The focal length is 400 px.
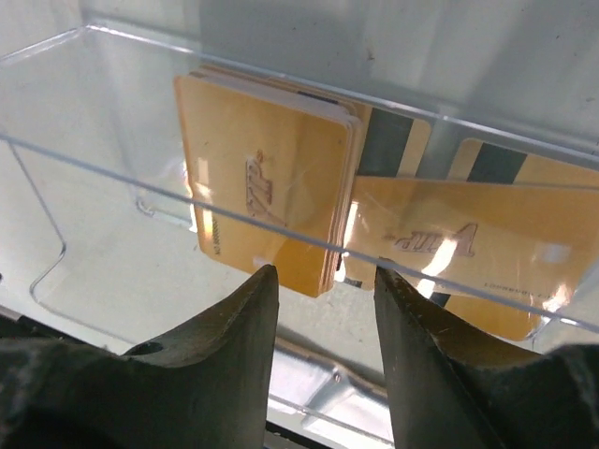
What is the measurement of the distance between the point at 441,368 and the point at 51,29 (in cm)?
17.3

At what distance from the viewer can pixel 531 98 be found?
105 mm

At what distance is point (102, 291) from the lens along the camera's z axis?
0.988 feet

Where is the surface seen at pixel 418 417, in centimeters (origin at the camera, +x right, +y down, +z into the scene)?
(2.4, 3.8, 7.7)

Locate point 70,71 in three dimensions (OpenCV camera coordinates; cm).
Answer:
(-9.0, -6.0, 16.4)

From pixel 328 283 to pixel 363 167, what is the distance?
0.183 ft

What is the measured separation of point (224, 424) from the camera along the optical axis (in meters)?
0.073

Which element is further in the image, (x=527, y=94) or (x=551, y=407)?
(x=527, y=94)

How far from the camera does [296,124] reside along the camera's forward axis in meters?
0.125

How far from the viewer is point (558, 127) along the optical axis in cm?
10.7

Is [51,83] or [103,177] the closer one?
[51,83]

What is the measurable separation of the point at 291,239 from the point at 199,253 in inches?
3.25

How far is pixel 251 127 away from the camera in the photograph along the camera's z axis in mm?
130

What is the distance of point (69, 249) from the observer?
0.898ft

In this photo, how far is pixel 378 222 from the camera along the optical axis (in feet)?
0.479

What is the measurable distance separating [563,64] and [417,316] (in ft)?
0.242

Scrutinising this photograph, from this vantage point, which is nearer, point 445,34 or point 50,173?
point 445,34

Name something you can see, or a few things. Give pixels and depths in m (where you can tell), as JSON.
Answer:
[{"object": "clear plastic tray", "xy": [95, 253]}, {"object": "credit cards", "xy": [264, 187], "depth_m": 0.142}]
